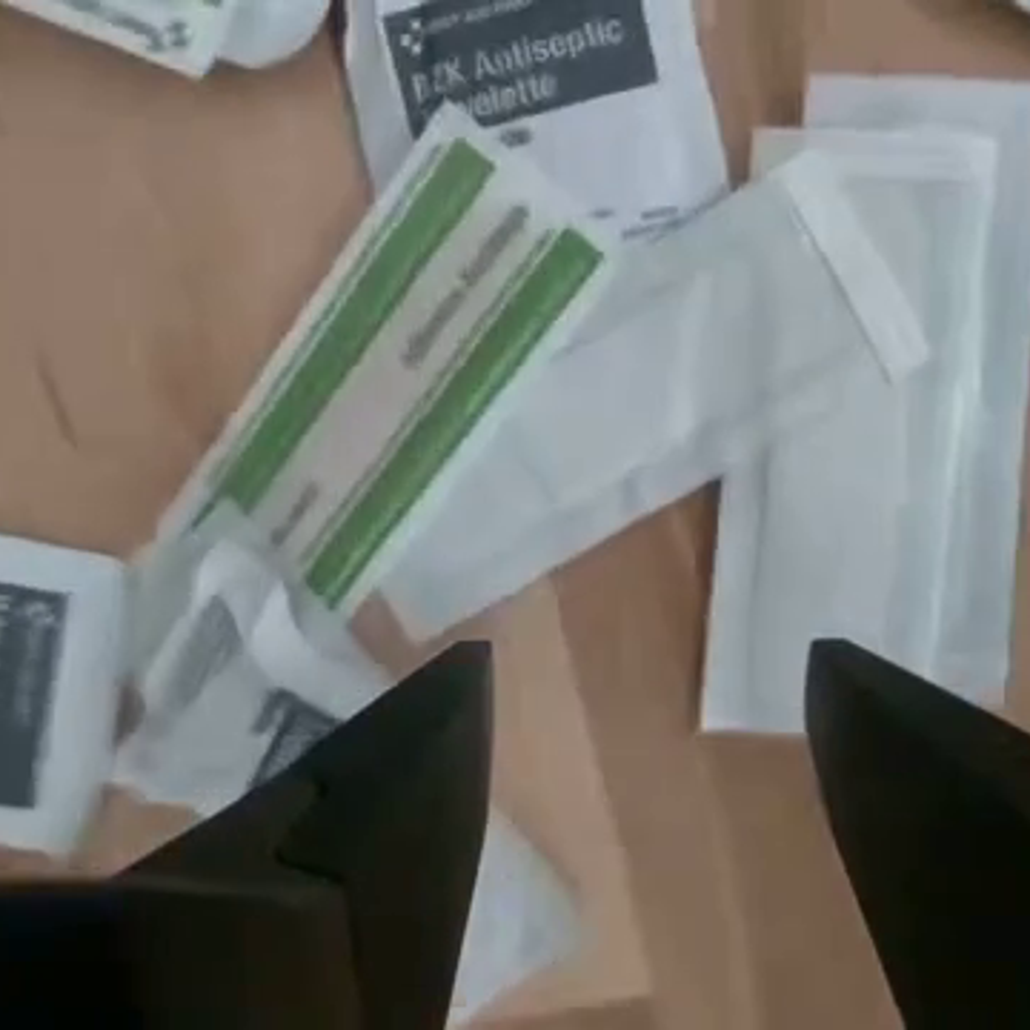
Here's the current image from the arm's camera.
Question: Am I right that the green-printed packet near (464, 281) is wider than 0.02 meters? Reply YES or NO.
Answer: YES

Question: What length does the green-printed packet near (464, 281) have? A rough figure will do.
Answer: 0.07 meters

